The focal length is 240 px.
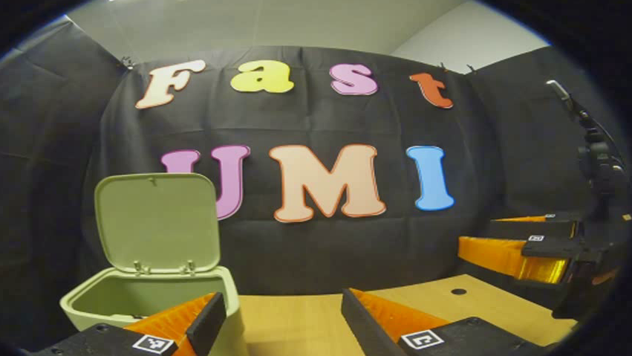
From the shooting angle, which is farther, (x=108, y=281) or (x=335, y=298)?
(x=335, y=298)

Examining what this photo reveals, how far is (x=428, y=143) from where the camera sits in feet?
2.628

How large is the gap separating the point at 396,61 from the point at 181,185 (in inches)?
40.62

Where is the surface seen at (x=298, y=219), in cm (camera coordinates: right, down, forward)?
(-5.3, 14.4, 70.3)

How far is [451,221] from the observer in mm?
756

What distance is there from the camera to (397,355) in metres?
0.059

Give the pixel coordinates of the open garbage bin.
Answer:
(222, 348)

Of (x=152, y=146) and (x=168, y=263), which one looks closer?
(x=168, y=263)

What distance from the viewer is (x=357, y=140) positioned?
781 mm

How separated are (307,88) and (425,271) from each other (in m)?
0.888

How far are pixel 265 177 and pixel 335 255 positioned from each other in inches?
14.21

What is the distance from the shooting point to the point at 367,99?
83.0cm

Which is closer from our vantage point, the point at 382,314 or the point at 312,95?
the point at 382,314

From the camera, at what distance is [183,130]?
2.362ft

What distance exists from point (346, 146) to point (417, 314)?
701 mm

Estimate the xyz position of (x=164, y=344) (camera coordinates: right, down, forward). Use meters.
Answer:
(-0.055, 0.071, 0.052)

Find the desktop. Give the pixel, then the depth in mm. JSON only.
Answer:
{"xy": [297, 333], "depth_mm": 478}

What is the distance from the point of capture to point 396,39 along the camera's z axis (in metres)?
1.791

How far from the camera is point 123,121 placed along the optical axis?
70.0 cm
